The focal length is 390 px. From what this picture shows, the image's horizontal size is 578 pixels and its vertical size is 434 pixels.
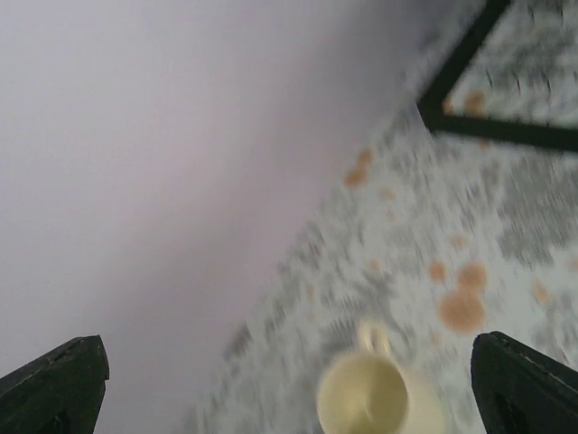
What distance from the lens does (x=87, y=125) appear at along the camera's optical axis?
0.370m

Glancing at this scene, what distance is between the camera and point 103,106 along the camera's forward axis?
0.376 meters

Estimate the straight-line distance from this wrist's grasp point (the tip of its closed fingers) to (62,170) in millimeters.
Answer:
355

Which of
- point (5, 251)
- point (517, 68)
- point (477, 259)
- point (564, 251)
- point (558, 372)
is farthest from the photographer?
point (517, 68)

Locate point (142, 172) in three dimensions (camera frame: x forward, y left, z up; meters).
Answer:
(0.420, 0.160, 0.049)

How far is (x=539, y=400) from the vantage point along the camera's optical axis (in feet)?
0.232

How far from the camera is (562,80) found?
51.2cm

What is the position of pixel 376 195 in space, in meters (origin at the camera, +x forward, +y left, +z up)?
(0.576, -0.127, 0.031)

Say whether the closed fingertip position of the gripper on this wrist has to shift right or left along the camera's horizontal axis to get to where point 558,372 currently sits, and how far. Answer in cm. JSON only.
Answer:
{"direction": "right", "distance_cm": 4.9}

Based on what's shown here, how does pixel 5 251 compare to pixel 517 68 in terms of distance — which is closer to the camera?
pixel 5 251

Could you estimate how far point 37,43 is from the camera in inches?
12.91

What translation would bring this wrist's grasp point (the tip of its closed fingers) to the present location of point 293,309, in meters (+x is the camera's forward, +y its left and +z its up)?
(0.453, -0.006, -0.095)

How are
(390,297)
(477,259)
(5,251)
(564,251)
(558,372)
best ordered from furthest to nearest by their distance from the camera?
(390,297) → (477,259) → (564,251) → (5,251) → (558,372)

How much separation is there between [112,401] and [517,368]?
19.92 inches

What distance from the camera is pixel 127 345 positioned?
1.515ft

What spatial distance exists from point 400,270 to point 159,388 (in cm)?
34.8

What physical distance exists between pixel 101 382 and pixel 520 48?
68.2 centimetres

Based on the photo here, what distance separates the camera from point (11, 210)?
13.60 inches

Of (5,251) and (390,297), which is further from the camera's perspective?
(390,297)

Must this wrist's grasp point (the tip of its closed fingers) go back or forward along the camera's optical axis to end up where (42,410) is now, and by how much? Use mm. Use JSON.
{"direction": "back", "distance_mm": 24}

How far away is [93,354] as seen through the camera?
0.297 ft

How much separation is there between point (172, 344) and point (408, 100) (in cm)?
51.7

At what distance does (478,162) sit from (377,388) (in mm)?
314

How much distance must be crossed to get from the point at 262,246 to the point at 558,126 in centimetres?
38.4

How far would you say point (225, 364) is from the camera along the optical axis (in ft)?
1.839

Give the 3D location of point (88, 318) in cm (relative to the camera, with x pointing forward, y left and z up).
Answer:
(42.0, 22.0, -11.1)
